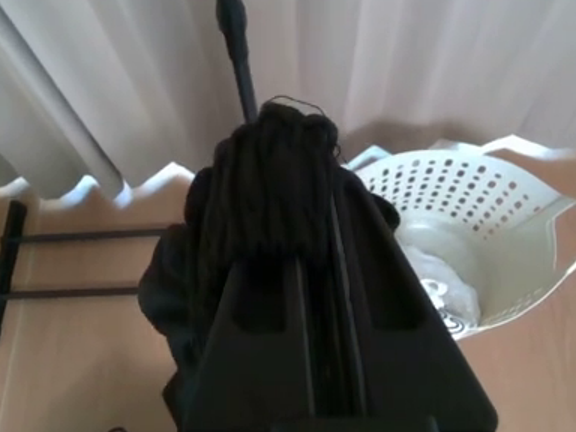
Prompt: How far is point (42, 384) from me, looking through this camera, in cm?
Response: Approx. 118.6 centimeters

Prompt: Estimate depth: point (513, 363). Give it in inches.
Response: Approx. 46.2 inches

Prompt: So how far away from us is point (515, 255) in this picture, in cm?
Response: Approx. 108.8 centimeters

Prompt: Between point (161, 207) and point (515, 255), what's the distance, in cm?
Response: Approx. 92.2 centimeters

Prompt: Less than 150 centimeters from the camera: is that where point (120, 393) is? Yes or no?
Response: Yes

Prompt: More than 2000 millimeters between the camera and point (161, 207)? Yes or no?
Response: No

